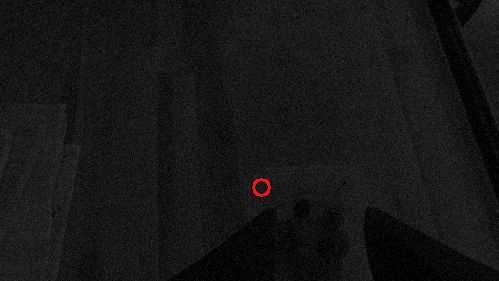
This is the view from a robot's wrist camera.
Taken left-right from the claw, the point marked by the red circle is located 5.0 cm to the left.
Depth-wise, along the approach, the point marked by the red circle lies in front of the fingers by 21.9 cm.
